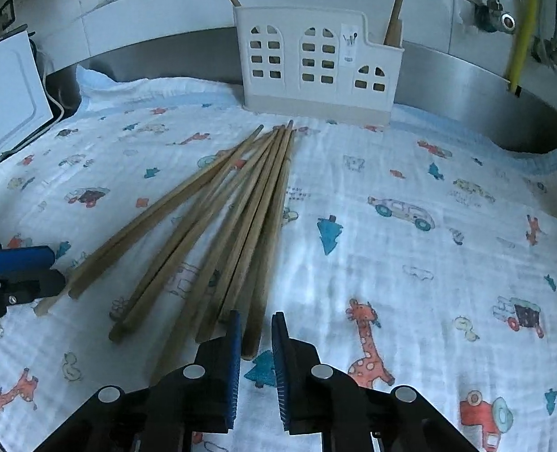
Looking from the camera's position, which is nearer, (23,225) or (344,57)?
(23,225)

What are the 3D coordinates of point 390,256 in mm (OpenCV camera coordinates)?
(73, 18, 167)

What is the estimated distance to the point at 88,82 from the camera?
384 mm

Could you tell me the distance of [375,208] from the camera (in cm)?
19.9

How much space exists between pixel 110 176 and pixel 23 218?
0.111 m

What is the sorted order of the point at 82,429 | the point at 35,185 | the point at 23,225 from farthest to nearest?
1. the point at 35,185
2. the point at 23,225
3. the point at 82,429

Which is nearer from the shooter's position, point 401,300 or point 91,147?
point 401,300

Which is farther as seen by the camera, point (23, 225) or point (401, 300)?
point (23, 225)

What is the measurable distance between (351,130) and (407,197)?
123mm

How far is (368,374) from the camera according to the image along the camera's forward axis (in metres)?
0.113

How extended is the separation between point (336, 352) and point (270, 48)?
0.307m

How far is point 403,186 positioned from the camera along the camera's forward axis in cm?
22.3

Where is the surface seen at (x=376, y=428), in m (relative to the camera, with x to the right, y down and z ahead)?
(0.030, 0.057, 0.060)

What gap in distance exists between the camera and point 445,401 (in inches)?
3.89

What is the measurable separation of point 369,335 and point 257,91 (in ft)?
0.987

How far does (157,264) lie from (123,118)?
319 millimetres

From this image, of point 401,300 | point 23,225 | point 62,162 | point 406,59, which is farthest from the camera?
point 406,59

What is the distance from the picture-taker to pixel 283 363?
0.084 meters

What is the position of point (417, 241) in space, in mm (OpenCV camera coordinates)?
(98, 9, 176)

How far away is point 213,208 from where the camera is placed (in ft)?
0.638

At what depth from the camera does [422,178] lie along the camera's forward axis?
0.766 feet

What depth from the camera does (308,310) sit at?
13.9 cm

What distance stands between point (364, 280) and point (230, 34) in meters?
0.396
